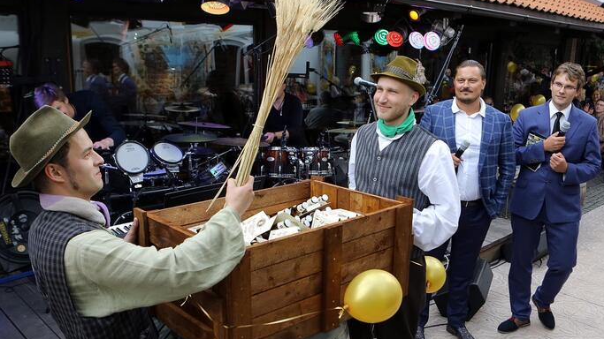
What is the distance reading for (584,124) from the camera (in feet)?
12.1

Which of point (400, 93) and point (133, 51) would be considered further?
point (133, 51)

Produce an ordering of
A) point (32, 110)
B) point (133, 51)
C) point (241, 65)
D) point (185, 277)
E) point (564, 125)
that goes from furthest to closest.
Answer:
point (241, 65) → point (133, 51) → point (32, 110) → point (564, 125) → point (185, 277)

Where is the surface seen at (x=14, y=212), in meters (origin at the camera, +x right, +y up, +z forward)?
(-2.59, -0.39, 4.68)

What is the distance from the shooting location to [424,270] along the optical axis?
108 inches

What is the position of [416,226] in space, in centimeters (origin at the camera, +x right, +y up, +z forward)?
(56, -28, 251)

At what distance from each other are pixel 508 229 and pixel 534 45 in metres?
7.89

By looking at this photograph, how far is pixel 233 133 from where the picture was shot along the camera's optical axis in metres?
7.32

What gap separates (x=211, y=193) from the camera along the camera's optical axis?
12.0 ft

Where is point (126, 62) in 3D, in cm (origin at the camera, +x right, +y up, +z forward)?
(-204, 125, 607)

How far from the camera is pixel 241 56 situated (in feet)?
23.3

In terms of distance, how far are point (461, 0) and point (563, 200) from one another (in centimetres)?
454

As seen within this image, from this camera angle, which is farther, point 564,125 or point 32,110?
point 32,110

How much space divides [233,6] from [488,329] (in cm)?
427

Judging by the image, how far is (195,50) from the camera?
675cm

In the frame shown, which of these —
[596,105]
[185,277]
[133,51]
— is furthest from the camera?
[596,105]

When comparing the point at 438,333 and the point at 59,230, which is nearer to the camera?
the point at 59,230

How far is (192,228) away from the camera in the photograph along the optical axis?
2100mm

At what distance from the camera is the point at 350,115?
9388 mm

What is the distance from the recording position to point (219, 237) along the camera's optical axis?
5.07 feet

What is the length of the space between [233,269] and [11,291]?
143 inches

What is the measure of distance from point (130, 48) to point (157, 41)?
39 centimetres

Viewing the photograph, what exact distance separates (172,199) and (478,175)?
207 cm
